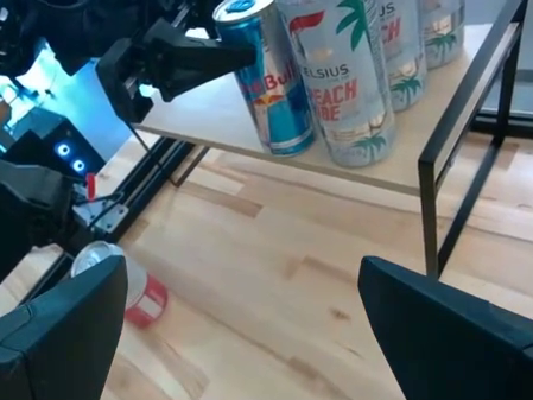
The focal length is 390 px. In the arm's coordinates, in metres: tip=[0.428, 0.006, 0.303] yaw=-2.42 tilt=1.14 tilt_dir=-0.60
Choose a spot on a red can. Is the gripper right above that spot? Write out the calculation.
Red can: pixel (148, 292)
Where the gripper would land: below the image
Offset right in the image ≈ -0.239 m
Offset up in the image ≈ 0.178 m
Image right, in the arm's axes = (cos(yaw), sin(yaw)) = (cos(-2.42), sin(-2.42)) = (-0.751, -0.661)
Image up, in the arm's axes = (-sin(yaw), cos(yaw)) = (0.661, -0.751)
Move = offset right * image right + offset up * image up = -0.239 * (-0.751, -0.661) + 0.178 * (0.661, -0.751) = (0.297, 0.024) m
New position = tip + move = (0.428, 0.006) + (0.297, 0.024) = (0.725, 0.030) m
Length of the move = sqrt(0.297^2 + 0.024^2) = 0.298 m
Lined up (within 0.02 m)? 0.298 >= 0.02, so no
